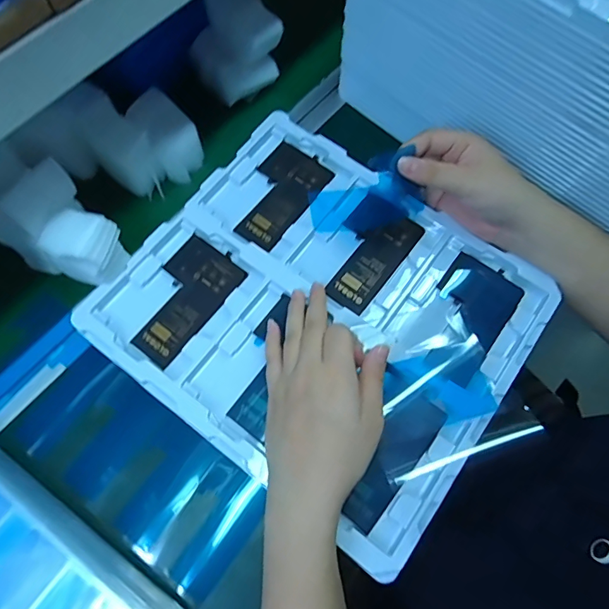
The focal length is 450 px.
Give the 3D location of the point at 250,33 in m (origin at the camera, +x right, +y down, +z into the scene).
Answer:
(-0.056, -0.282, 0.467)

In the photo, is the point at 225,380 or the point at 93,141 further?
the point at 93,141

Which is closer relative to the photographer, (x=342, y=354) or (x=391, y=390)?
(x=342, y=354)

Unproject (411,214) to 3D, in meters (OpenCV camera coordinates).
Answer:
(0.099, -0.084, 0.418)

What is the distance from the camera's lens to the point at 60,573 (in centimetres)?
31.6

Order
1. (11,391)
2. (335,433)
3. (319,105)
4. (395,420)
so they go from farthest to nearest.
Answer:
(319,105) → (11,391) → (395,420) → (335,433)

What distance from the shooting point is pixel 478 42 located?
1.161ft

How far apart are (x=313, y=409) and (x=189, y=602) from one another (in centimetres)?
18.7

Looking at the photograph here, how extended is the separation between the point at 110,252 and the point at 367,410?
26.3 cm

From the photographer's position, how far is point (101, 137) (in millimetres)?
430

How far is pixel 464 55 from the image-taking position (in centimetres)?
37.0

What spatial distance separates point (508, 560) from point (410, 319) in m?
0.19

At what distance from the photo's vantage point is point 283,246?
40.7 cm

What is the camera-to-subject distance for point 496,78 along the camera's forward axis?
14.35 inches

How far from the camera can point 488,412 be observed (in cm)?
35.1

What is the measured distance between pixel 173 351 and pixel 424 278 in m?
0.23

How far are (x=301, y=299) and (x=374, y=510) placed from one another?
17.1 centimetres

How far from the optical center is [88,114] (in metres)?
0.43

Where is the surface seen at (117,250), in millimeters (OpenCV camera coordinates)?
(-169, -49, 408)

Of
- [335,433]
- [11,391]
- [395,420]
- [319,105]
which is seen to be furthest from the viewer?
[319,105]

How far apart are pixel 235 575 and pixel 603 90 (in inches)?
17.81

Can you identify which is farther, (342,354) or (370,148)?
(370,148)

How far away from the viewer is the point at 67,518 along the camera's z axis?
0.35m
